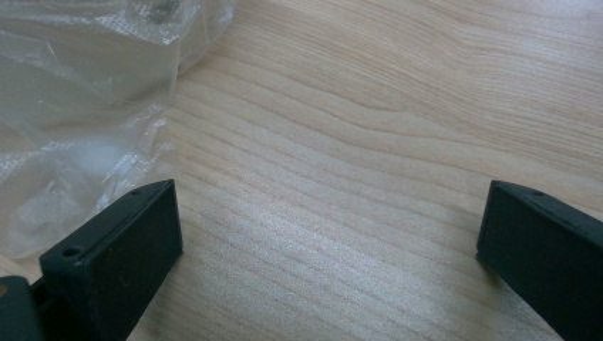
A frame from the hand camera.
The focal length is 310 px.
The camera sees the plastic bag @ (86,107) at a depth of 3.4 in.
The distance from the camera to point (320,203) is 4.1 in.
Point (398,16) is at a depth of 5.7 in.
